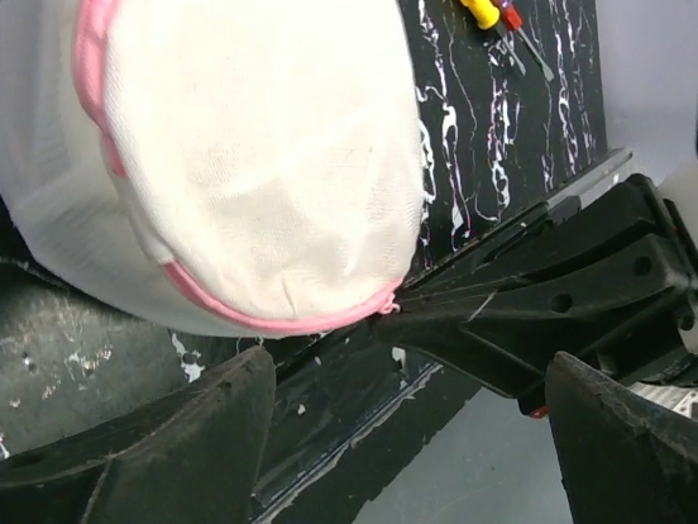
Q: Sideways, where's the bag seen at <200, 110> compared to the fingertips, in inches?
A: 1.9 inches left
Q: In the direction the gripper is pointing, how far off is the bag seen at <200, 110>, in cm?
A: 3.4 centimetres
